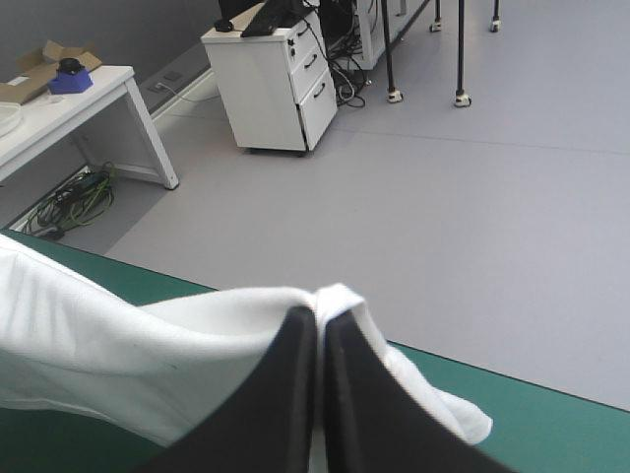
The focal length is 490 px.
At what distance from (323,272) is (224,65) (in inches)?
44.45

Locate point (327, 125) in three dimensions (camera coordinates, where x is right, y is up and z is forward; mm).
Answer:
(73, 480, 2650)

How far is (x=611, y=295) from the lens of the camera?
1.537m

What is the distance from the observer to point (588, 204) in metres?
1.879

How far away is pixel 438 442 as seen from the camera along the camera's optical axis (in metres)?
0.066

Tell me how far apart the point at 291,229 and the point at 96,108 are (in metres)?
0.937

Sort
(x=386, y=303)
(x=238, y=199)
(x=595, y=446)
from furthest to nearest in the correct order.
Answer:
(x=238, y=199) → (x=386, y=303) → (x=595, y=446)

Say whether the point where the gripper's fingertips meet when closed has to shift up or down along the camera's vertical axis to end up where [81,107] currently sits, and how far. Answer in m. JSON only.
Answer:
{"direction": "up", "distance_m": 0.449}

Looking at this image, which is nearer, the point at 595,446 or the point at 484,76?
the point at 595,446

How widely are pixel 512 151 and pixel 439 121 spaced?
0.454 meters

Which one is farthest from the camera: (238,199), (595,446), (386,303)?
(238,199)

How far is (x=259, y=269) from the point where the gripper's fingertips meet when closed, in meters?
1.817

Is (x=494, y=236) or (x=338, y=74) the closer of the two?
(x=494, y=236)

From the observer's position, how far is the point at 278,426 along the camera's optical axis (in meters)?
0.070

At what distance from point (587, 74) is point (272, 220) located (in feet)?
6.253

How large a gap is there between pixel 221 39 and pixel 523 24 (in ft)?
7.303

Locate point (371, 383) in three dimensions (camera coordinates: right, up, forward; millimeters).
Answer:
(10, -29, 84)

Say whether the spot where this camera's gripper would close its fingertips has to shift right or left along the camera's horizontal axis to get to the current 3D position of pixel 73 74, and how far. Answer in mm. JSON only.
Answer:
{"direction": "left", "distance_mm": 965}

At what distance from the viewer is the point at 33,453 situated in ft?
1.784

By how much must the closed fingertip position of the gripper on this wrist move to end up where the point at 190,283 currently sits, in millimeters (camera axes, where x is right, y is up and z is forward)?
(-182, -70, 590)

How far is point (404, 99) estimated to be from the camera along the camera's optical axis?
2.829 meters

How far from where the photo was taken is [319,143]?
260.5cm

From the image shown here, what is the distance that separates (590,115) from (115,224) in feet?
7.656

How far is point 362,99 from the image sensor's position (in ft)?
9.551

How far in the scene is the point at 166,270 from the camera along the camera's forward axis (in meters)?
2.025

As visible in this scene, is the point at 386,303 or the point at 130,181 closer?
the point at 386,303

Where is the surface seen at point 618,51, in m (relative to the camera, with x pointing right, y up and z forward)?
(1.729, 0.919, 2.784)
